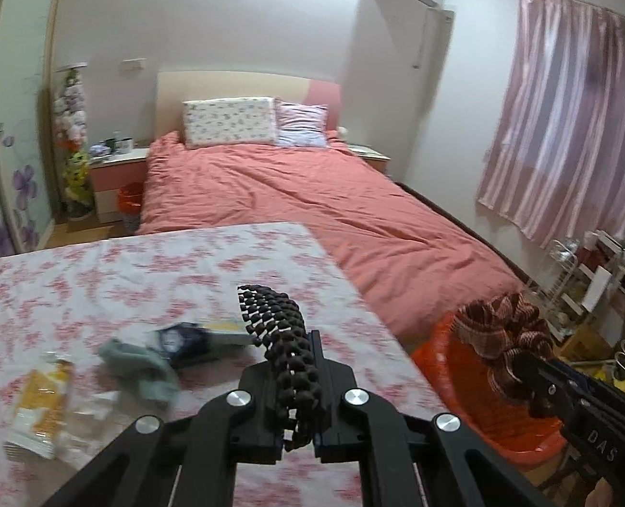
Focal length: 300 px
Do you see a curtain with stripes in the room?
Yes, a striped curtain hangs on the right side.
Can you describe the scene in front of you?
I'm looking at a bedroom with a bed in the background and a surface covered in pink and white patterned cloth in front of it. A few items, including a yellow and white packet and a crumpled grey-green cloth, lie on the patterned surface. A striped curtain hangs on the right, above a cluttered corner with a large orange-red basket nearby.
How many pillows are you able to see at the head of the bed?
Two pillows.
How far would I have to move to get from the floral table at (60, 268) to the cloth at (506, 337) in a straight line (m)? Tell me briefly.
My estimate is 0.53 m.
